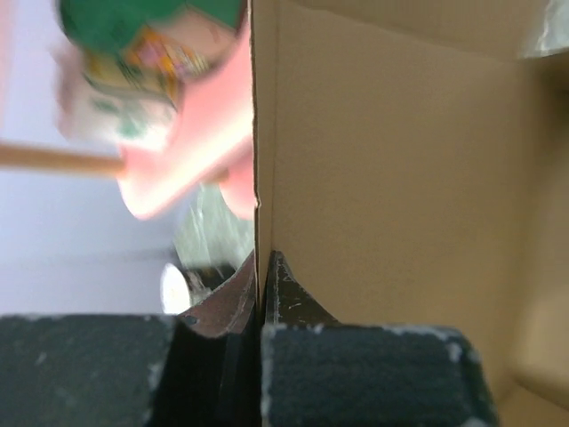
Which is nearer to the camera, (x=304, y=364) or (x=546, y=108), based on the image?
(x=304, y=364)

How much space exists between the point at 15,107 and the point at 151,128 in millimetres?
267

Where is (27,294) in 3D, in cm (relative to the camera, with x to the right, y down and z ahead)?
(-45.1, 13.9, 60.6)

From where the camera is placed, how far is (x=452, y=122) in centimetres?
22.9

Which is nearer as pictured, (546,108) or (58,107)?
(546,108)

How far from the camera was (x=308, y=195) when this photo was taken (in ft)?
0.59

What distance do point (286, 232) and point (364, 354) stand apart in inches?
5.49

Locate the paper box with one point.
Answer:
(383, 179)

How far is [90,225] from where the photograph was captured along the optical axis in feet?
2.18

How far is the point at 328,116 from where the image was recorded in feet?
0.61

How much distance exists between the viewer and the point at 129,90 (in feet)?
1.03

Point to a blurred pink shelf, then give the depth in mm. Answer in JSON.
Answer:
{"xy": [191, 155], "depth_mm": 336}

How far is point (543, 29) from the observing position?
0.29 metres

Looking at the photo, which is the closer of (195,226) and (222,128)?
(222,128)

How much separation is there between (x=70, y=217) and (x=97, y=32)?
492 mm

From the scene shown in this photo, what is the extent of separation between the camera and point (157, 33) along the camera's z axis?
0.804 feet

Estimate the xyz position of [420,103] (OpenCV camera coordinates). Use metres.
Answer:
(0.086, -0.070, 0.216)

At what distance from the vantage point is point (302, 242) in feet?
0.58

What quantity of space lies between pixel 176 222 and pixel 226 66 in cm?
54.5
